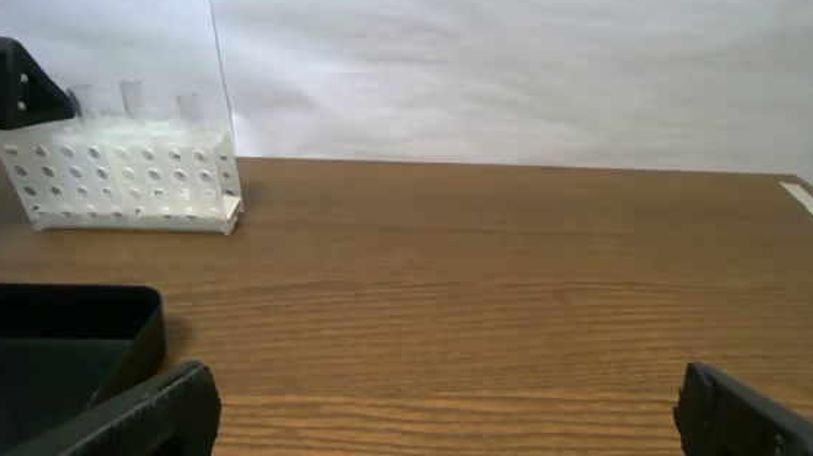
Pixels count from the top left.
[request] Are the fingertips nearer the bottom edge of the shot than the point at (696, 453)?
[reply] no
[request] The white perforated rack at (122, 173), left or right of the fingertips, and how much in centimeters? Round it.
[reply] left by 30
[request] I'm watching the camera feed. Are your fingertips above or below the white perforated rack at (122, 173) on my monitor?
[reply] below
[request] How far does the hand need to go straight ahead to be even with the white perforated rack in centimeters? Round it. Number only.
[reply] 29
